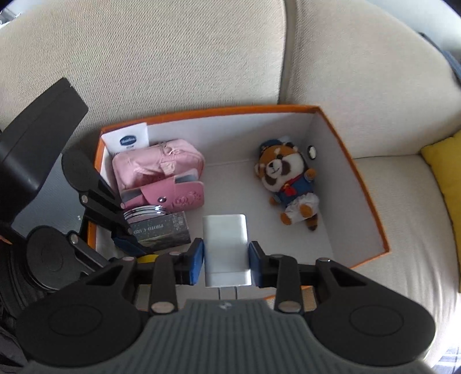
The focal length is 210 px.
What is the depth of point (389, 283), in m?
0.244
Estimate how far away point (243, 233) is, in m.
0.126
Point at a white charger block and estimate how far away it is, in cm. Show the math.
Pixel: (226, 244)
Opposite edges: (225, 214), (229, 287)
Size in the image = √((229 - 225)² + (287 - 214)²) = 73 px
Actual size ≈ 4.4 cm
Distance = focal length · actual size / size in the image = 210 · 4.4 / 73 = 12.7 cm
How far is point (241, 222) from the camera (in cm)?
12.9
